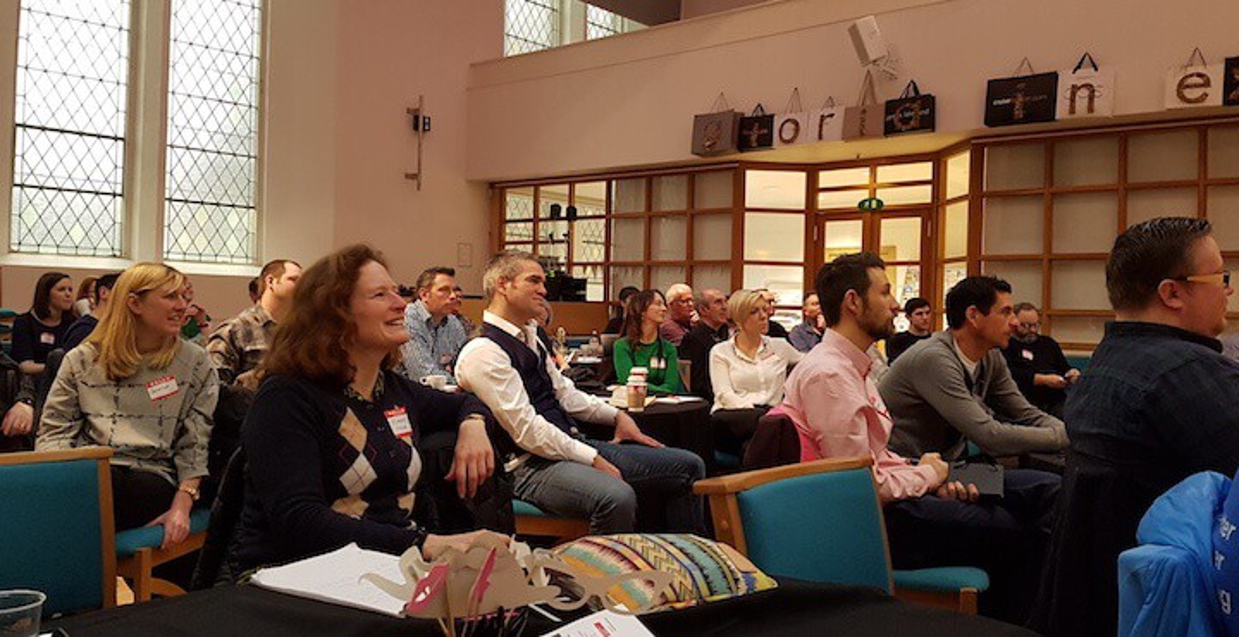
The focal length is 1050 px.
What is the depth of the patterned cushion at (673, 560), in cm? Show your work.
Opposite edges: (574, 571), (766, 573)
Physical span ~ 25.4 cm
Span in pixels = sqrt((766 - 574)**2 + (573 - 571)**2) = 192 px
Distance from the camera = focal length * physical span / span in pixels = 1050 * 25.4 / 192 = 138.9 cm
